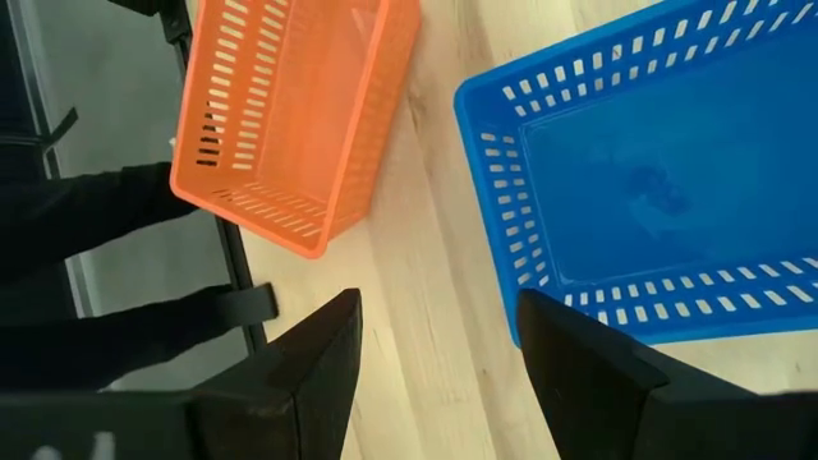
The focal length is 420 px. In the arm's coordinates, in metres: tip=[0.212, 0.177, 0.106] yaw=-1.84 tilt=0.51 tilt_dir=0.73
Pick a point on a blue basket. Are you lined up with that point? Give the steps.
Blue basket: pixel (640, 132)
Spot straight below the gripper: (501, 264)
Gap right in the image ~ 0.051 m
Gap up in the image ~ 0.057 m
Image right, in the arm's axes = (cos(yaw), sin(yaw)) = (cos(-1.84), sin(-1.84)) = (-0.266, -0.964)
Image up, in the arm's axes = (-sin(yaw), cos(yaw)) = (0.964, -0.266)
Move = gap right * image right + gap up * image up = 0.051 * (-0.266, -0.964) + 0.057 * (0.964, -0.266) = (0.041, -0.064) m
New position = tip + move = (0.212, 0.177) + (0.041, -0.064) = (0.253, 0.113) m
Length of the move = sqrt(0.041**2 + (-0.064)**2) = 0.076 m
Lined up (within 0.02 m)? 0.076 >= 0.02, so no
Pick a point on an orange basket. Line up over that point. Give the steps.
Orange basket: pixel (299, 61)
Spot straight below the gripper: (501, 264)
Gap right in the image ~ -0.142 m
Gap up in the image ~ 0.112 m
Image right, in the arm's axes = (cos(yaw), sin(yaw)) = (cos(-1.84), sin(-1.84)) = (-0.266, -0.964)
Image up, in the arm's axes = (-sin(yaw), cos(yaw)) = (0.964, -0.266)
Move = gap right * image right + gap up * image up = -0.142 * (-0.266, -0.964) + 0.112 * (0.964, -0.266) = (0.146, 0.107) m
New position = tip + move = (0.212, 0.177) + (0.146, 0.107) = (0.358, 0.284) m
Length of the move = sqrt(0.146**2 + 0.107**2) = 0.181 m
Lined up before the move (within 0.02 m)? 0.181 >= 0.02, so no
